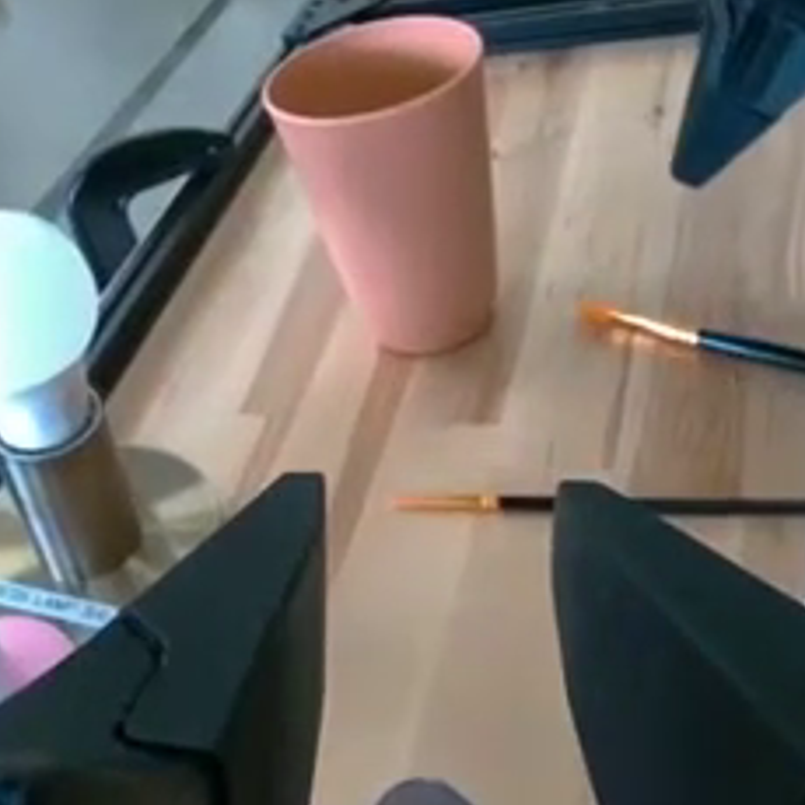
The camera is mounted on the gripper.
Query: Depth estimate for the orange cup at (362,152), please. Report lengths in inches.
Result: Approximately 16.2 in.
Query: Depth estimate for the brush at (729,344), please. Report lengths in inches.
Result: Approximately 17.2 in.
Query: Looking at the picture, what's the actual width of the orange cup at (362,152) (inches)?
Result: Probably around 2.8 in.
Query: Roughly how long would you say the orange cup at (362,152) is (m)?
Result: About 0.137 m, I think.
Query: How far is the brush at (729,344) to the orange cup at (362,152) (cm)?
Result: Close to 16.1 cm.
